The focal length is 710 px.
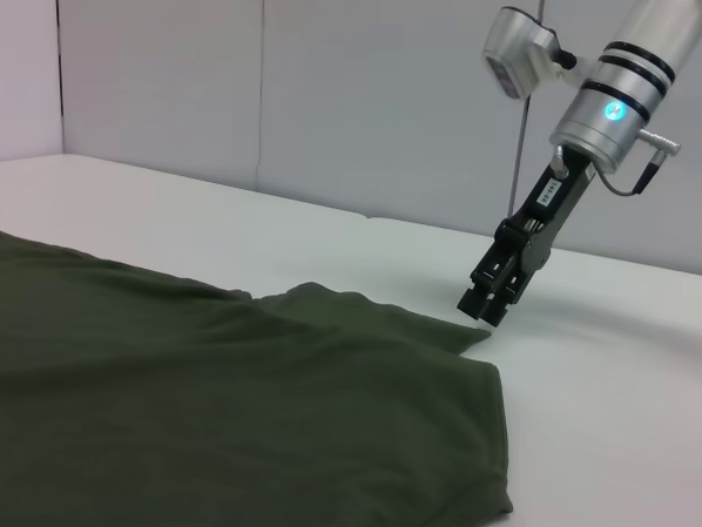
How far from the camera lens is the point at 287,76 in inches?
38.28

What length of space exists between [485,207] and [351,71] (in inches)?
9.73

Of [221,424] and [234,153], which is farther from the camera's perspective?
[234,153]

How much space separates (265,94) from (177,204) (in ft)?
0.66

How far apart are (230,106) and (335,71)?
176 mm

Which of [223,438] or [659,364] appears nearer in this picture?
[223,438]

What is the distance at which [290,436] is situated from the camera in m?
0.42

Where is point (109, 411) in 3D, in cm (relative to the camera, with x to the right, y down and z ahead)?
(-14.5, 8.9, 43.0)

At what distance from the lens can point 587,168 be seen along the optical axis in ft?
1.83

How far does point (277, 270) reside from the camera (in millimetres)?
716

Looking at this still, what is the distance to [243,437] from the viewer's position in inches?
16.43

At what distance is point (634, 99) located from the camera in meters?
0.53

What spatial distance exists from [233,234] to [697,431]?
524 millimetres

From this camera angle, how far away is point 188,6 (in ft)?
3.31

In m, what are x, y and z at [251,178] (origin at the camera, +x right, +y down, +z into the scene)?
(-0.145, -0.124, 1.041)

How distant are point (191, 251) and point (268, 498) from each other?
426 mm

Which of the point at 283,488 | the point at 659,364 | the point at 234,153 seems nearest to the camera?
the point at 283,488

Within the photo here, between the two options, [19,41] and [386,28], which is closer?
[386,28]

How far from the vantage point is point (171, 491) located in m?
0.36

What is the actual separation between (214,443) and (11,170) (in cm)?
78.3

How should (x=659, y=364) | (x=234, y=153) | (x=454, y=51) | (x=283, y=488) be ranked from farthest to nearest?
(x=234, y=153) → (x=454, y=51) → (x=659, y=364) → (x=283, y=488)

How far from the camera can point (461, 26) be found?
85.4 centimetres

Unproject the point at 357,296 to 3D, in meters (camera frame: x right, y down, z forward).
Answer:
(0.006, 0.030, 0.646)
